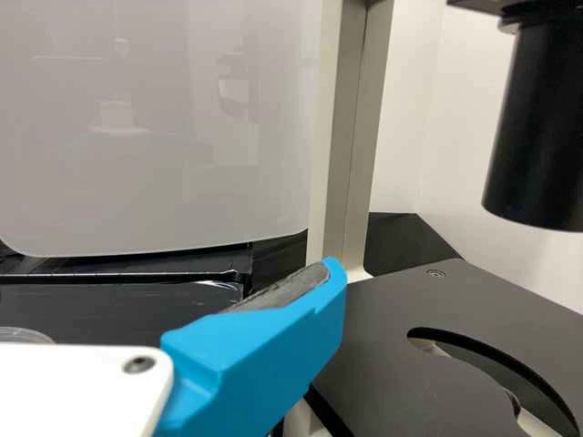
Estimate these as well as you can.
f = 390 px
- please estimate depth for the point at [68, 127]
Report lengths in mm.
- 305 millimeters
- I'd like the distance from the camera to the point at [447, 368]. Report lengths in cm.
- 18.3 centimeters
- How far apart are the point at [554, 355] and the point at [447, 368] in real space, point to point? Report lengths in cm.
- 5.7 centimeters
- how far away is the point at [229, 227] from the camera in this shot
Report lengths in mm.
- 361 millimeters
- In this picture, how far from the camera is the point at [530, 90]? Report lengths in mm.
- 139 millimeters
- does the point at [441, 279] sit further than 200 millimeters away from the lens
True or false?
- True
